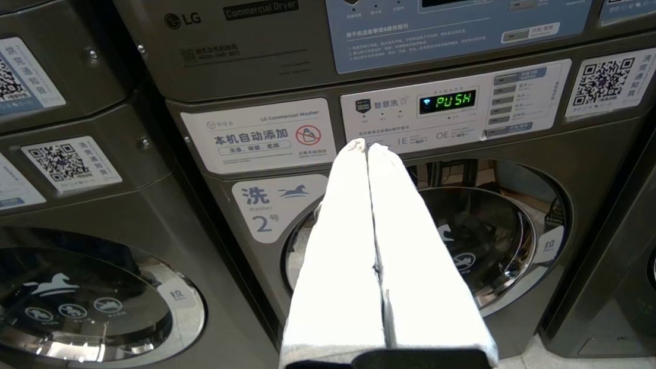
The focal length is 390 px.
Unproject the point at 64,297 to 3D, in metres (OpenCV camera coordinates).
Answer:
(-0.532, 0.228, 0.784)

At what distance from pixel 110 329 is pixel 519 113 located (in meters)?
0.91

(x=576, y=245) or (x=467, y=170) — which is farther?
(x=576, y=245)

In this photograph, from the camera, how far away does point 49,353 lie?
87.6cm

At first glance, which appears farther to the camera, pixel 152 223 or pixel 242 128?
pixel 152 223

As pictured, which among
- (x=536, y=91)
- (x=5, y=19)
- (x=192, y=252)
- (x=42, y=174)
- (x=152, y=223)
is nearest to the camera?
(x=5, y=19)

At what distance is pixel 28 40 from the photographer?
417 mm

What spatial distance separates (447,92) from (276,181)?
261 mm

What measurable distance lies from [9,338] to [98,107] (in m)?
0.71

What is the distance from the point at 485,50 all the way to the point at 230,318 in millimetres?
747

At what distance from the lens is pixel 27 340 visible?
867 millimetres

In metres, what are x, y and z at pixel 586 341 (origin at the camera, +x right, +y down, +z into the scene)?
(0.675, 0.411, 1.010)

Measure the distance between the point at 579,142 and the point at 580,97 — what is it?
0.08 metres

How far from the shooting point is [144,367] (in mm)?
968

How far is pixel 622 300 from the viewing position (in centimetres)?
85.8

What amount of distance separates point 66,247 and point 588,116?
84.3cm

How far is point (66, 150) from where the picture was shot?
1.704ft

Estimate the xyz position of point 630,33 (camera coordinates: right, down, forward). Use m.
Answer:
(0.349, -0.174, 0.444)

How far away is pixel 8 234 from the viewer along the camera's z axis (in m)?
0.64

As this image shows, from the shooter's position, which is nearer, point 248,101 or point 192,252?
point 248,101

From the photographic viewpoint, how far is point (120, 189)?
0.58 m

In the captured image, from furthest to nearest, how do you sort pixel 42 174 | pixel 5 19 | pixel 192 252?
pixel 192 252 → pixel 42 174 → pixel 5 19

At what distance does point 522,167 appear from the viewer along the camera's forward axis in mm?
581
